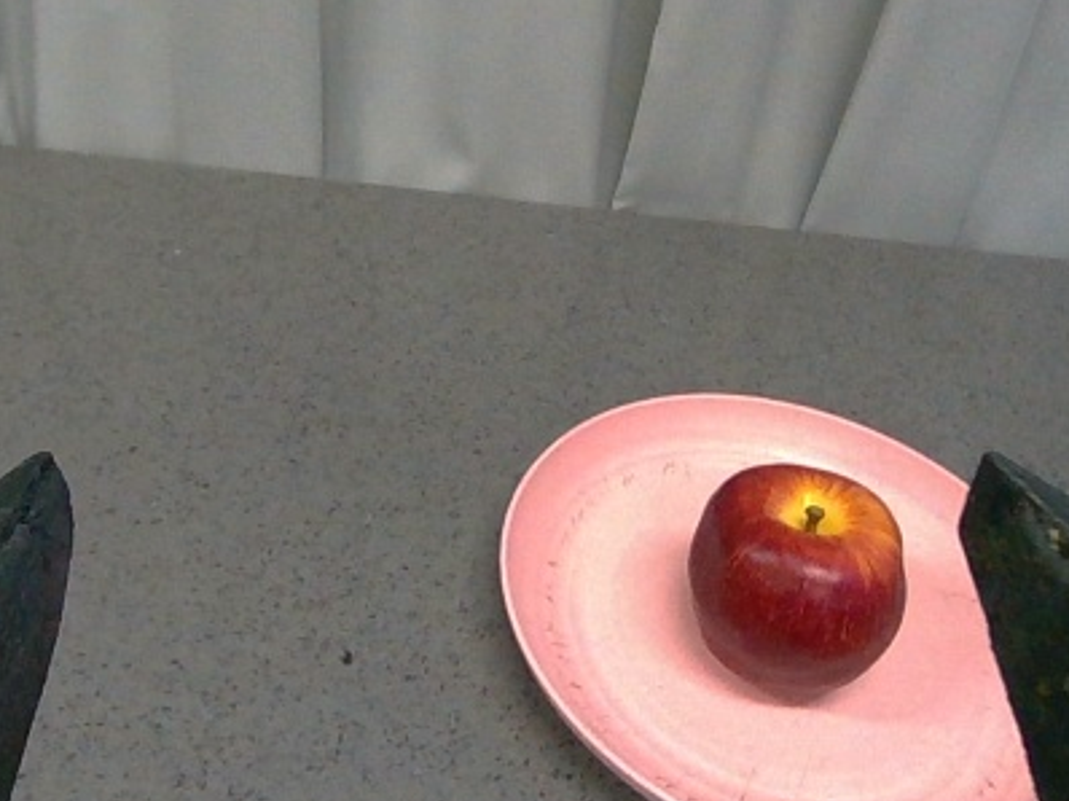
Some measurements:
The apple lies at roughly three hundred sixty-five millimetres from the camera.
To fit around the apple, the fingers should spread seventy-two millimetres.
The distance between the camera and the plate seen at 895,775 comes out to three hundred seventy-nine millimetres.
